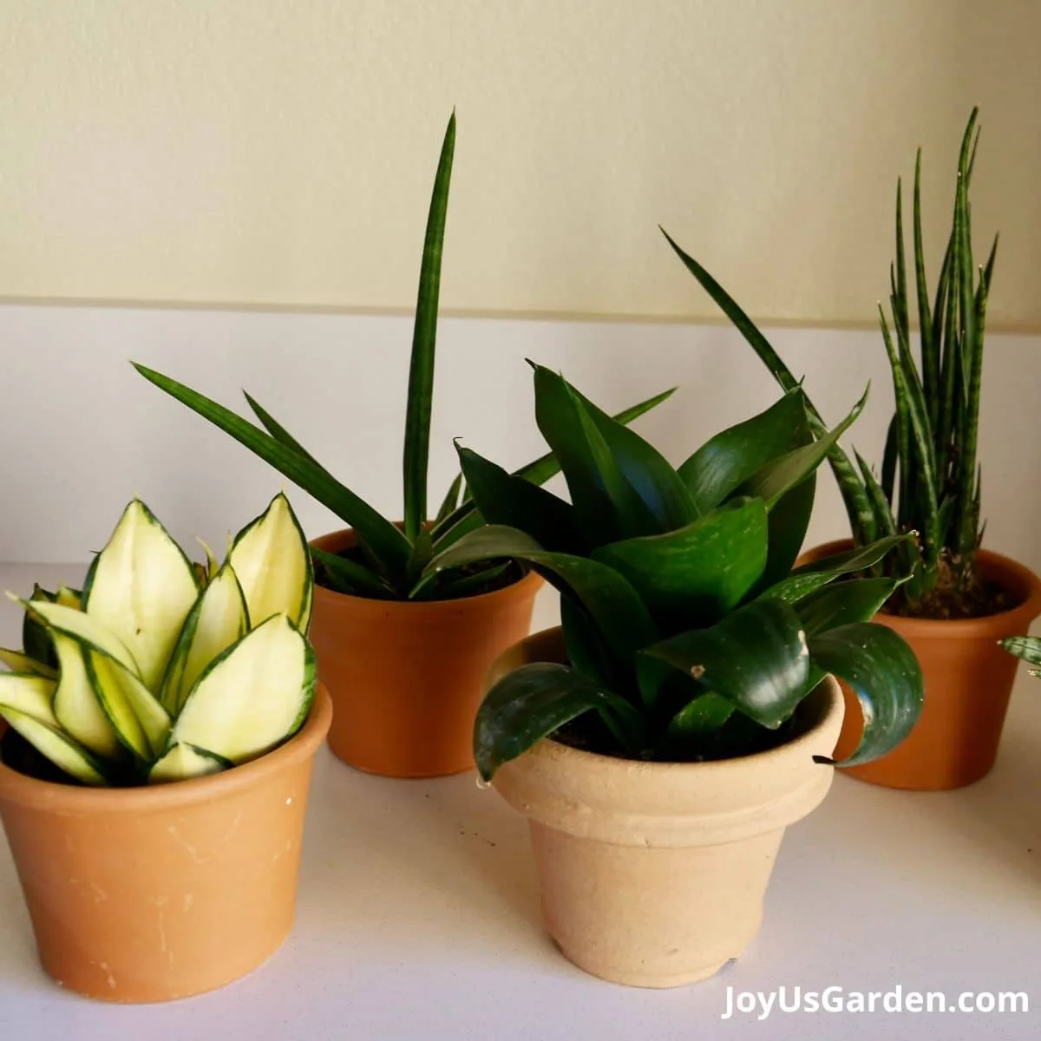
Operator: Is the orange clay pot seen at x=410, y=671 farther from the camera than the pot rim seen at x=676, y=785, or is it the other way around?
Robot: the orange clay pot
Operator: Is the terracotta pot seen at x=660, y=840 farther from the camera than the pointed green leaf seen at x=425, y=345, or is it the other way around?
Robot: the pointed green leaf
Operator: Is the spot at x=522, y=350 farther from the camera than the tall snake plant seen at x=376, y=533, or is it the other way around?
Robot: the spot at x=522, y=350
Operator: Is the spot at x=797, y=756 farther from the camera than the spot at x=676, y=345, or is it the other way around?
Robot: the spot at x=676, y=345
